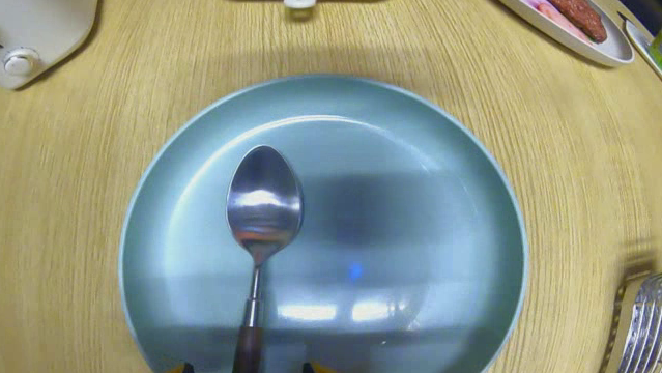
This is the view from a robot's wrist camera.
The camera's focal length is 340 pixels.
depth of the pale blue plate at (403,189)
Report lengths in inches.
~7.1 inches

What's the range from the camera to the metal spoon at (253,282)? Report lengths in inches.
~6.2 inches

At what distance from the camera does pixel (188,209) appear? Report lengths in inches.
~6.9 inches

